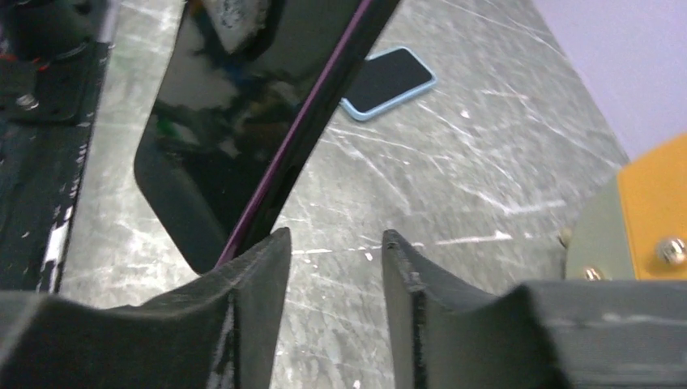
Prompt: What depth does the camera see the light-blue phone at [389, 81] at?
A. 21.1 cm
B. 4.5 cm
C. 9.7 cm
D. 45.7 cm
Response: D

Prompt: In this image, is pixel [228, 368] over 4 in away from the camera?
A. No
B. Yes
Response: A

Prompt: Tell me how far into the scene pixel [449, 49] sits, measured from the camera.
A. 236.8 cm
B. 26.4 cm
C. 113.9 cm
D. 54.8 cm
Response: D

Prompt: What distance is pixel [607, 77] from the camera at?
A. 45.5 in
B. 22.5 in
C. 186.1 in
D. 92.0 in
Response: B

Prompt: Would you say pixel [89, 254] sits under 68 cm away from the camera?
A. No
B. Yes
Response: B

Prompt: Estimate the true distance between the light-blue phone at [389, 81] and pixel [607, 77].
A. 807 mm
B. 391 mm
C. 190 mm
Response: B

